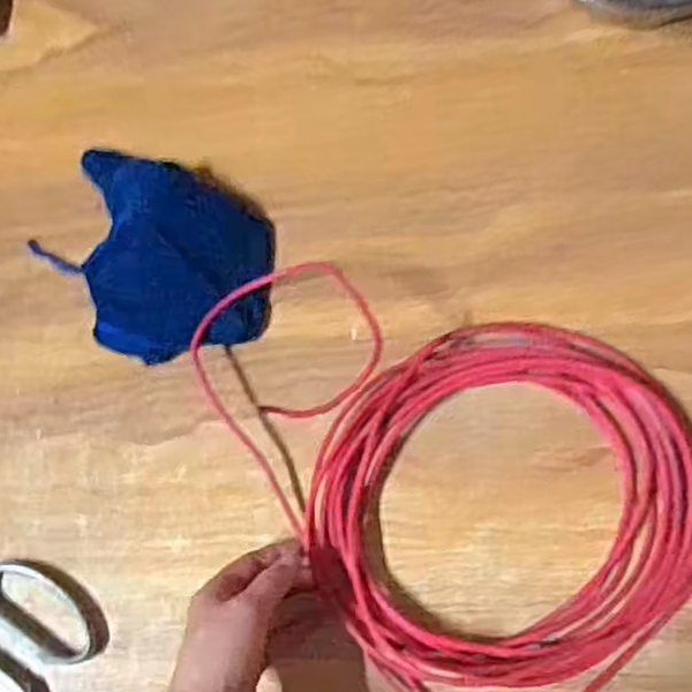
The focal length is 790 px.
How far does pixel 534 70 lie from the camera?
0.575 meters

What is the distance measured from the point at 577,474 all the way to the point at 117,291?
1.056 ft

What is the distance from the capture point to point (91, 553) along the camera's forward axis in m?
0.512

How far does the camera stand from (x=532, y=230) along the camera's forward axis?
1.800 ft

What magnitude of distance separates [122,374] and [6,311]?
9.8 cm

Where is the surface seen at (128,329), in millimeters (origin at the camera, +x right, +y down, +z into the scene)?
(-144, -7, 538)

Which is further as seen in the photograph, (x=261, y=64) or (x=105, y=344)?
(x=261, y=64)

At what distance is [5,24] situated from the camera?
63.7cm

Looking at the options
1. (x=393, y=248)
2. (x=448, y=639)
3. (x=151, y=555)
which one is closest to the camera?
(x=448, y=639)

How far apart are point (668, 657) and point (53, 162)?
1.742 ft

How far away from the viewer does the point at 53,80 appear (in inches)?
24.42

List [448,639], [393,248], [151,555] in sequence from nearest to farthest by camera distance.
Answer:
[448,639] → [151,555] → [393,248]

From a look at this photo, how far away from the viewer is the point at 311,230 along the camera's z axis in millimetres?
576

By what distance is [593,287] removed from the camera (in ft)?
1.763

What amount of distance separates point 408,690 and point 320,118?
0.396 metres

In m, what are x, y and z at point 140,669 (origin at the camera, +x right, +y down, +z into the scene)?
(-0.134, 0.209, 0.482)

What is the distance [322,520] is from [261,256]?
18.8cm

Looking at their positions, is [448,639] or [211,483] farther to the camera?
[211,483]

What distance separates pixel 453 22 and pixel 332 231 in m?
0.163

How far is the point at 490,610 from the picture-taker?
473mm

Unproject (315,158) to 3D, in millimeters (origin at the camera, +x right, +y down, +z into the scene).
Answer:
(-22, -124, 593)

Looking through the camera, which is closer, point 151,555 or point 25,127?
point 151,555

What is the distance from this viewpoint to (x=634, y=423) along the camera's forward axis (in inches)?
19.37
